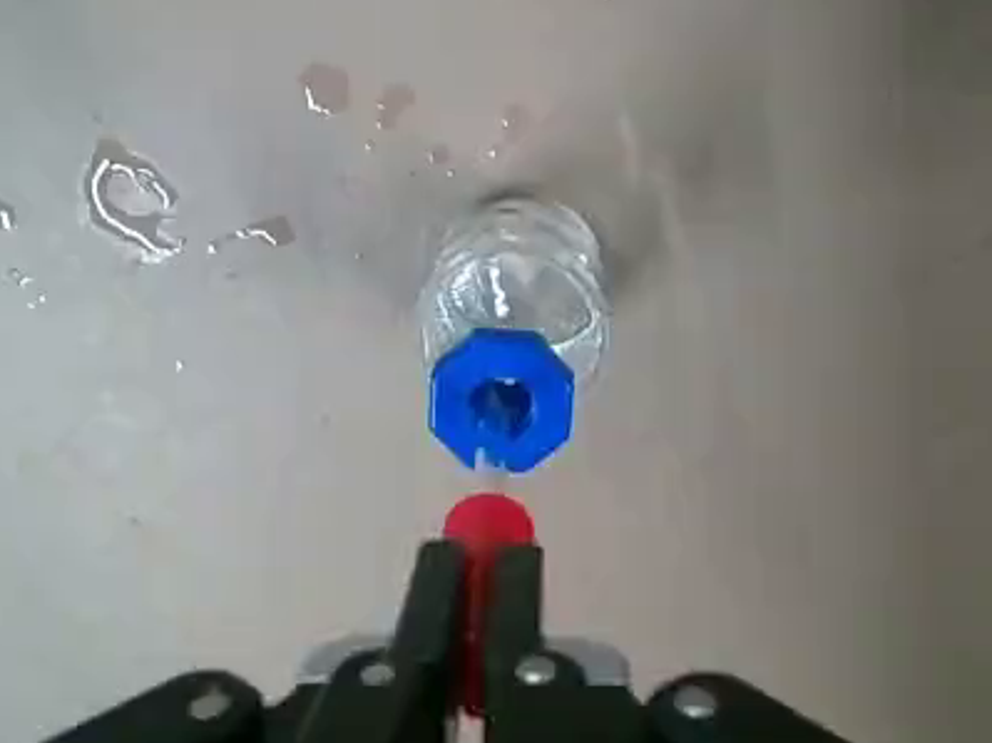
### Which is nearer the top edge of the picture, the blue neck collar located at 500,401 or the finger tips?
the blue neck collar located at 500,401

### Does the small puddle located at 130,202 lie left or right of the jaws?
left

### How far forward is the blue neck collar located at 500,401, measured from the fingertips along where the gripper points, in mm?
84 mm

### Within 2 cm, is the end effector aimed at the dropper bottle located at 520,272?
no

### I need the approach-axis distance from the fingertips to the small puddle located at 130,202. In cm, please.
18.4 cm

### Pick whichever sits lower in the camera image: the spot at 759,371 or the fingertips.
the fingertips

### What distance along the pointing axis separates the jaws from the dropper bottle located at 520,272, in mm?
120 mm

